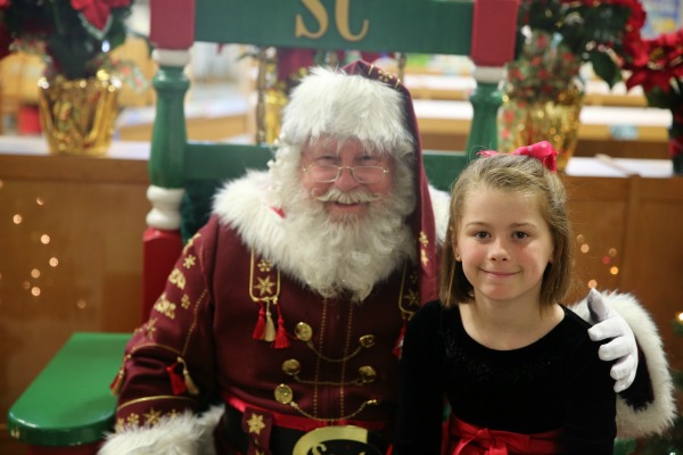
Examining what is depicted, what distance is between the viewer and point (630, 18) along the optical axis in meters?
2.15

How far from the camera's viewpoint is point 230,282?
5.49ft

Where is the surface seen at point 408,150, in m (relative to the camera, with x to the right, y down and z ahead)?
(0.12, -0.14, 1.62)

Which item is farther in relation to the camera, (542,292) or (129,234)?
(129,234)

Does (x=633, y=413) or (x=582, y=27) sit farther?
(x=582, y=27)

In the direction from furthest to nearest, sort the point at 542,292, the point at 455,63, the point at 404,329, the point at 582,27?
the point at 455,63 → the point at 582,27 → the point at 404,329 → the point at 542,292

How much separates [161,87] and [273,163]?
1.06 ft

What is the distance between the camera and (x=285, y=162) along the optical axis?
1653mm

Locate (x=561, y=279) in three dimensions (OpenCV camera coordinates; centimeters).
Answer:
(35, 8, 137)

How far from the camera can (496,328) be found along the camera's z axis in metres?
1.40

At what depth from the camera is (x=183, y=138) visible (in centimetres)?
185

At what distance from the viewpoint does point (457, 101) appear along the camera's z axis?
3918 mm

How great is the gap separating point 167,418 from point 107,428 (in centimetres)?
11

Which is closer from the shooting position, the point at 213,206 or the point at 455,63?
the point at 213,206

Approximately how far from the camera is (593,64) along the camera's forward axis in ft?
7.28

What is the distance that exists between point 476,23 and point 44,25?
103 centimetres

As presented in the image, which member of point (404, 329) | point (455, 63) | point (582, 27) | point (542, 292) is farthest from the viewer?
point (455, 63)

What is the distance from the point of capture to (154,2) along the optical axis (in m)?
1.75

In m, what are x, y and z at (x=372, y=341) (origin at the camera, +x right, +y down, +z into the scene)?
(0.06, 0.22, 1.65)

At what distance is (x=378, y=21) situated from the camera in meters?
1.80

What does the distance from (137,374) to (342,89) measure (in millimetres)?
670

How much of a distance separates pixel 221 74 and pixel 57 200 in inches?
119

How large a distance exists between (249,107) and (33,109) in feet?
5.02
